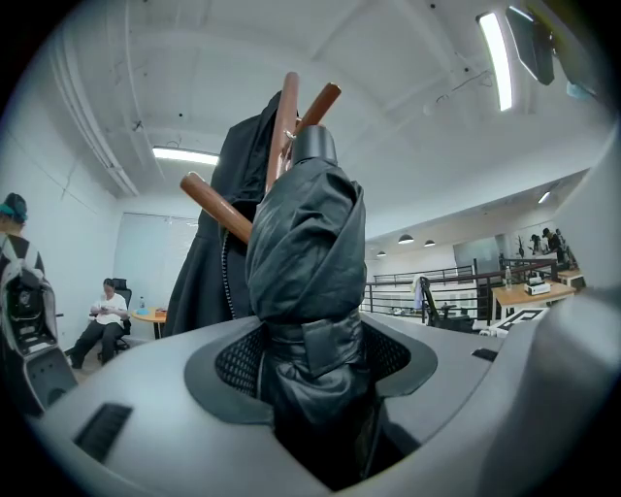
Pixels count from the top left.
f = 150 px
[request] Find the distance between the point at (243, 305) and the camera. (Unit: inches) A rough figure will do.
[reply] 5 inches.
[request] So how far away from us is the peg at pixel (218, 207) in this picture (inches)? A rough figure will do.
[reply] 4 inches.
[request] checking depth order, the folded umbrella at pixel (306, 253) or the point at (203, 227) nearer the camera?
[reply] The folded umbrella at pixel (306, 253).
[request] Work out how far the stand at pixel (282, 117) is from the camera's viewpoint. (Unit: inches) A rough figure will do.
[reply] 7 inches.
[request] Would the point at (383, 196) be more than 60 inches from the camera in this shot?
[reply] Yes.
